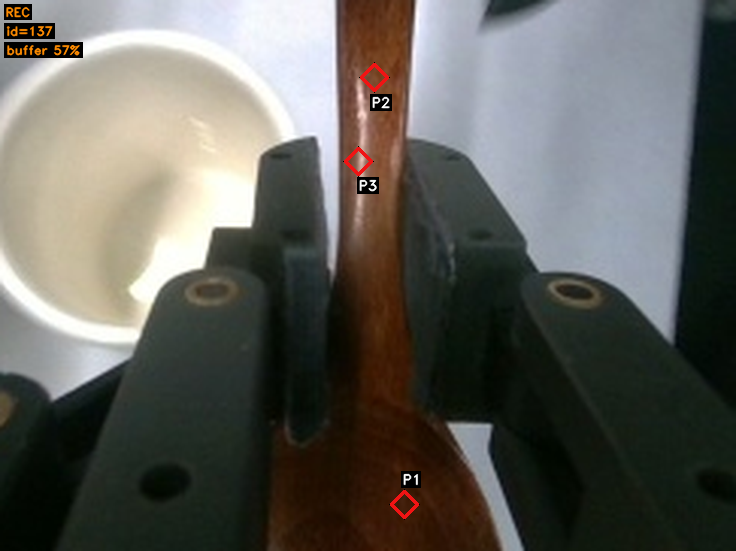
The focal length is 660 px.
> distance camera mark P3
~0.099 metres
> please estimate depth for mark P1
~0.094 metres
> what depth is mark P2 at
~0.097 metres
